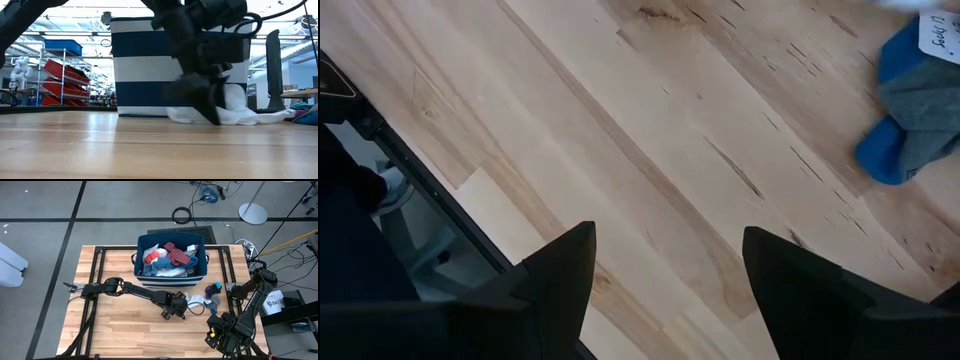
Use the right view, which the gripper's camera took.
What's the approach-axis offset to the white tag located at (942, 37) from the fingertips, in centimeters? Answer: 11.5 cm
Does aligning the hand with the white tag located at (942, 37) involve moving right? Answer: yes
